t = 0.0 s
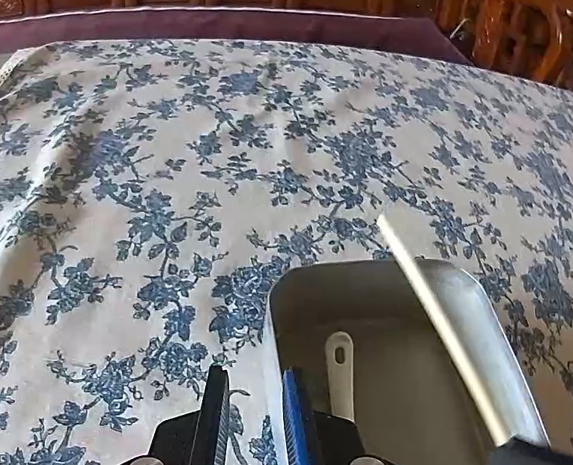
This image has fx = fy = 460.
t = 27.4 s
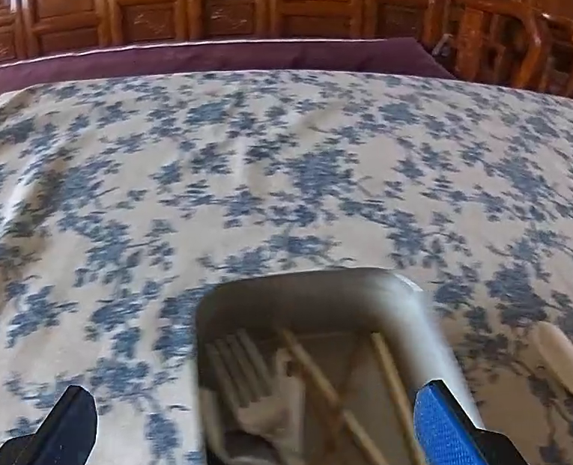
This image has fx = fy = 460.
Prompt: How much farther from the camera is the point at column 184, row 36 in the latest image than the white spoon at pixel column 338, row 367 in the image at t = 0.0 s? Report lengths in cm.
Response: 94.2 cm

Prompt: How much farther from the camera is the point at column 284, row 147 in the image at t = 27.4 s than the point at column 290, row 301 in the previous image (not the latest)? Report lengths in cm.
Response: 22.9 cm

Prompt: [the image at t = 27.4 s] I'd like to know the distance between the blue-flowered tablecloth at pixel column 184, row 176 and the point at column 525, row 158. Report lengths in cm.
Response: 39.2 cm

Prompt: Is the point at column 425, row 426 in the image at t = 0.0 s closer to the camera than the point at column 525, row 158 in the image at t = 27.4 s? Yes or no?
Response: Yes

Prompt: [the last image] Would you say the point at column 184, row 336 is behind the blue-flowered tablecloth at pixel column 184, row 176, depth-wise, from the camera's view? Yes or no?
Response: No

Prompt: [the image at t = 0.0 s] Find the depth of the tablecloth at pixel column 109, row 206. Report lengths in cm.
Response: 33.4 cm

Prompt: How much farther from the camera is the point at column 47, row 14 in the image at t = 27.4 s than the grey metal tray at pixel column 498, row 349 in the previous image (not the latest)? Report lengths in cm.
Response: 87.5 cm

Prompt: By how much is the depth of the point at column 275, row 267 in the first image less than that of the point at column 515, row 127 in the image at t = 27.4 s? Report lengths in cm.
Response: 25.8 cm

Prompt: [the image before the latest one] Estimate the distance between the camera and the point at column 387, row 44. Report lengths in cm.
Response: 99.1 cm

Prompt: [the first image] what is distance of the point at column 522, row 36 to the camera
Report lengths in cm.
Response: 83.7 cm

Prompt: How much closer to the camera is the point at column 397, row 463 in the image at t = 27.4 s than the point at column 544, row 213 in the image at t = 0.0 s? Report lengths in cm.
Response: 18.5 cm

